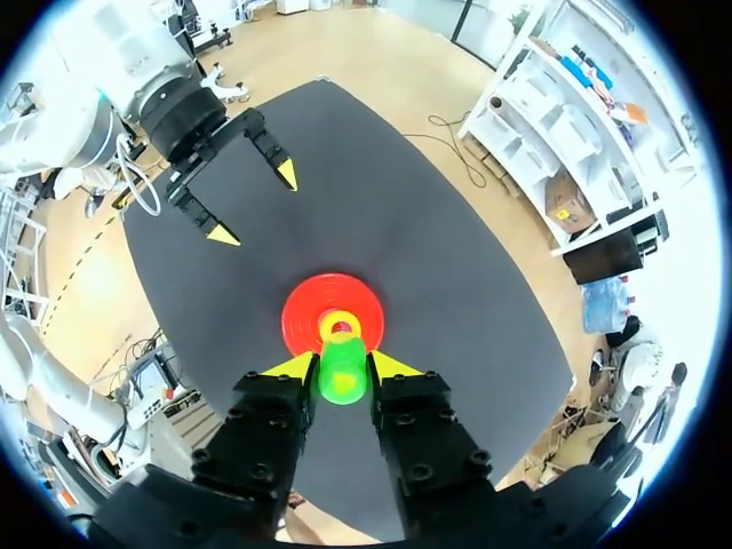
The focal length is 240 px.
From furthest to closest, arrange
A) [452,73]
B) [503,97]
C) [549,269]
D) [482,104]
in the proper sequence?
[452,73] > [549,269] > [482,104] > [503,97]

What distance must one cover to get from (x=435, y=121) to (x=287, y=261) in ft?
5.123

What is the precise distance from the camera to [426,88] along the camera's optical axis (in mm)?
1477

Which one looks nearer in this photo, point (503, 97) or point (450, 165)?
point (503, 97)

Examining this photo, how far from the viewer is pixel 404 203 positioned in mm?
457

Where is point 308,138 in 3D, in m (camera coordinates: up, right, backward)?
(0.281, -0.095, -0.471)

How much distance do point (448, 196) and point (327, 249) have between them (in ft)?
0.920

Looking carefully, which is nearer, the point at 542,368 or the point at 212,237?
the point at 212,237

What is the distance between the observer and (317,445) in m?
0.351

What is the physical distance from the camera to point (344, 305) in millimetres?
386

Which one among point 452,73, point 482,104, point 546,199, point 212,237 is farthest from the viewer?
point 452,73

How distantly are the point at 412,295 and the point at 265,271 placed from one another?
0.263m

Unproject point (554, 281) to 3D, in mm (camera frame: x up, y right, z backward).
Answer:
(-101, 1378, -1217)

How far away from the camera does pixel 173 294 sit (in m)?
0.382

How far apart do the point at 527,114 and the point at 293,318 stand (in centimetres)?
145.6

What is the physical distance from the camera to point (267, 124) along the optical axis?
0.474 meters

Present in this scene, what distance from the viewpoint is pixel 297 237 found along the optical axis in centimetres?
42.6

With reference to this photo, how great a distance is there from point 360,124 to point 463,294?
1.428 ft

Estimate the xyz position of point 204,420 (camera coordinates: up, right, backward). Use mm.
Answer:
(-443, -426, -497)

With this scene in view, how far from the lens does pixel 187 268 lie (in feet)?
1.297

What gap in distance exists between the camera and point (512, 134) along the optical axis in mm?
1030

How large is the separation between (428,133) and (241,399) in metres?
1.684

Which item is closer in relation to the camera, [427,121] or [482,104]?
[482,104]
